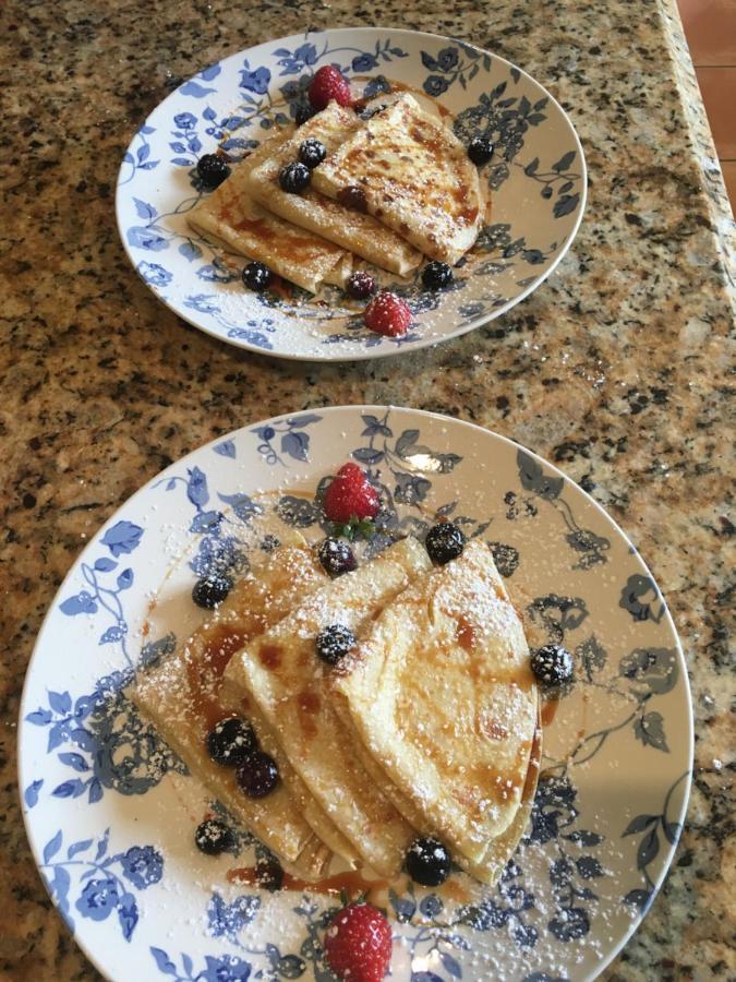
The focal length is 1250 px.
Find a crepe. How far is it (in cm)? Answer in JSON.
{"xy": [311, 703], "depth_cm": 50.7}
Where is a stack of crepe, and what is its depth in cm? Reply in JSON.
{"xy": [365, 707], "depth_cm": 49.1}
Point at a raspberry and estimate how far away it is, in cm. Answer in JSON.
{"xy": [351, 495], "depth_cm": 55.1}
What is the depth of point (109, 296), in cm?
66.6
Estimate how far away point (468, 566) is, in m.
0.530
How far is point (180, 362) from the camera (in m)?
0.634
